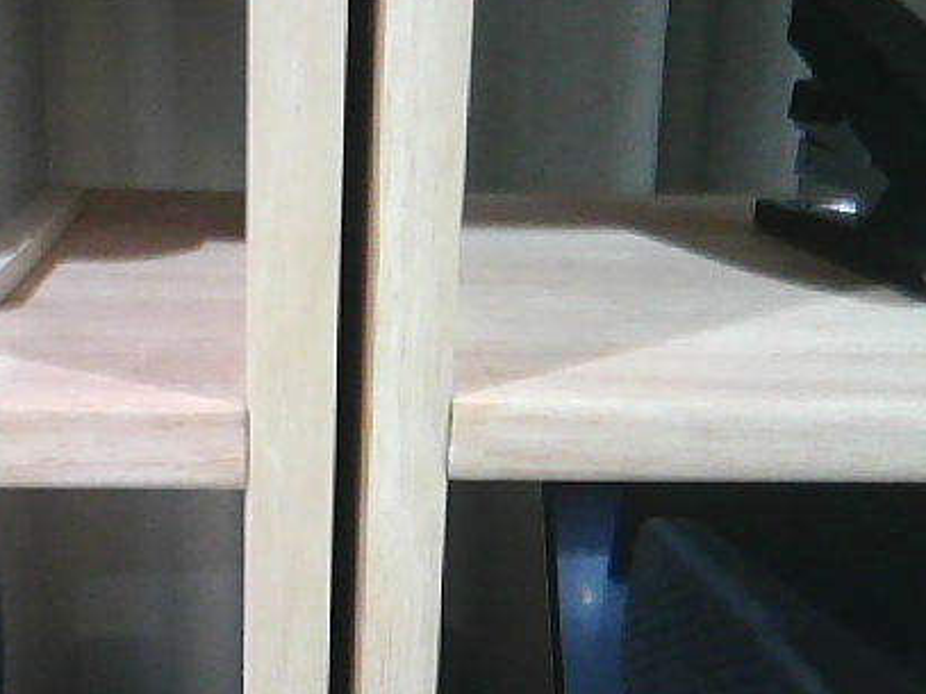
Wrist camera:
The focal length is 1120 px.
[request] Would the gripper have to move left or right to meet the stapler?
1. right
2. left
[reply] 1. right
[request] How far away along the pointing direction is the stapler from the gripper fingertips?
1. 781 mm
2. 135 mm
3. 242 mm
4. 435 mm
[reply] 3. 242 mm
